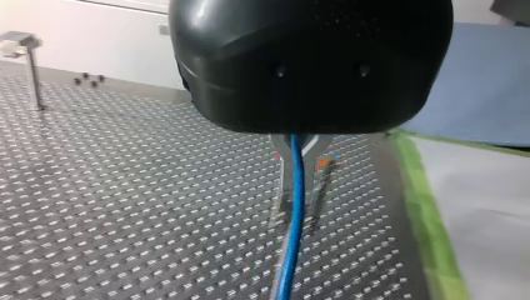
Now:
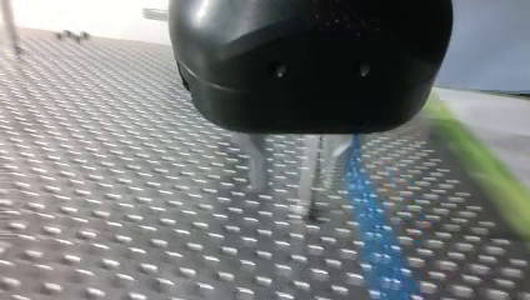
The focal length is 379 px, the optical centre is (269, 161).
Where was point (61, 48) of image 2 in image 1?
[80, 96]
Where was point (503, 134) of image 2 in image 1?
[473, 209]
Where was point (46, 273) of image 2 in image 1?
out of view
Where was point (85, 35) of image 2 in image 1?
[101, 79]
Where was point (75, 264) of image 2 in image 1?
out of view
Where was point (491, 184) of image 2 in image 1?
[445, 281]
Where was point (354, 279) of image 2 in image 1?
out of view
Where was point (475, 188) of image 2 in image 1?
[429, 286]
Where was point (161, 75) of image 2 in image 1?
[170, 136]
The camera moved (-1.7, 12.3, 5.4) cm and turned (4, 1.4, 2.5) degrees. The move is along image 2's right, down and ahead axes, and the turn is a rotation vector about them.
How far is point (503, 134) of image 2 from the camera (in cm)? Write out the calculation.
Match in image 1: (473, 209)
Lens distortion: small
Corrected for the turn = (473, 209) rotated by (-4, -1.4, -2.5) degrees = (466, 227)
Disparity in y = 227 − 134 = 93 px
Pixels from centre = 227 − 161 = 66 px
Depth = (focal length × move down − pixels from centre × move ahead) ÷ disparity = (379 × 12.3 − 66 × 5.4) ÷ 93 = (4661.7 − 356.4) ÷ 93 = 4305.3 ÷ 93 = 46.3 cm
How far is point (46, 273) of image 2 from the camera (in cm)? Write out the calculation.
Match in image 1: out of view, so can't triangulate
Depth by eye ≈ 18.9 cm
